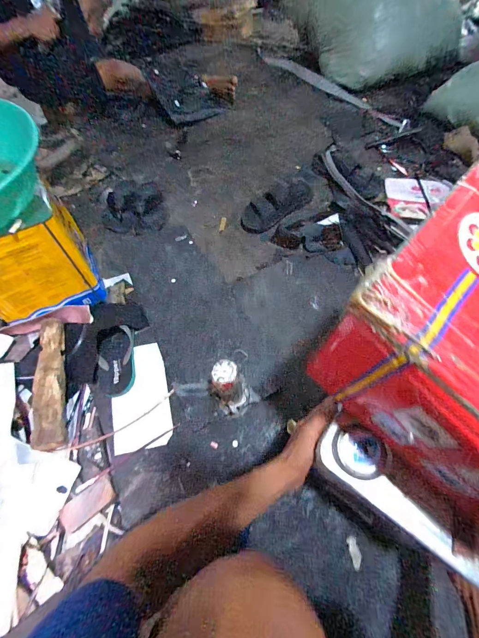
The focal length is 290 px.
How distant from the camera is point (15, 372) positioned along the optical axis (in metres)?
0.683

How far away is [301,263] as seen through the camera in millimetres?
843

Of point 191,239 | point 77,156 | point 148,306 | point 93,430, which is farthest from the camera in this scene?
point 77,156

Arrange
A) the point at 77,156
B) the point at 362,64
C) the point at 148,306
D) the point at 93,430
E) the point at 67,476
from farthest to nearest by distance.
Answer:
the point at 362,64, the point at 77,156, the point at 148,306, the point at 93,430, the point at 67,476

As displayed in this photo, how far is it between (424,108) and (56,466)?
5.684 ft

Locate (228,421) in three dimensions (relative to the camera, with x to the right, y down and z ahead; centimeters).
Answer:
(-2.4, 22.4, 63.5)

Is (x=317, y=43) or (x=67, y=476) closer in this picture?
(x=67, y=476)

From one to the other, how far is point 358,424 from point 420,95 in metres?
1.548

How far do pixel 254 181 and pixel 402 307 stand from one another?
915 mm

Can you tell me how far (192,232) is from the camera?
0.940 meters

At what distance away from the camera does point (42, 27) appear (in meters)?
1.131

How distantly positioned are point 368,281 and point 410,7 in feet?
5.465

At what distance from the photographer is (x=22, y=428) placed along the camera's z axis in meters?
0.638

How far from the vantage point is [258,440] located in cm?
62.1

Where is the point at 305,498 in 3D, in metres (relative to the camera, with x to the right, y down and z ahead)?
(0.131, 0.356, 0.575)

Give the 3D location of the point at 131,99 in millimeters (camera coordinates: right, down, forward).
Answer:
(-449, -911, 1207)

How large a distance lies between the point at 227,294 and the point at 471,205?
0.597m

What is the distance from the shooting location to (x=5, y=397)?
0.656 metres

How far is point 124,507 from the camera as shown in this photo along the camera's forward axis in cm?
57.2

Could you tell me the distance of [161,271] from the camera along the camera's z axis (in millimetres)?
852

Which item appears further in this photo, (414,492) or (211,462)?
(211,462)

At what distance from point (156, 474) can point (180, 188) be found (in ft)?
2.946
